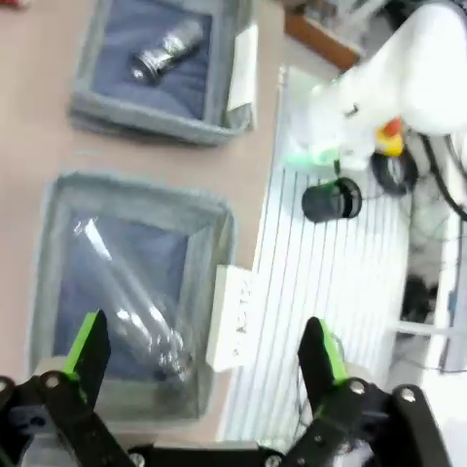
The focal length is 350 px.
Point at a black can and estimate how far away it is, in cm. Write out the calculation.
Position in the image: (334, 199)
Opposite edges: (329, 181), (334, 219)
Span in the image = sqrt((334 - 329)^2 + (219 - 181)^2) = 38 px
True span: about 7.4 cm
Depth = focal length * true span / span in the image = 350 * 7.4 / 38 = 68.2 cm
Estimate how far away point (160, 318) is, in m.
0.47
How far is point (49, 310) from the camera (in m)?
0.41
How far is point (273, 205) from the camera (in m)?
0.68
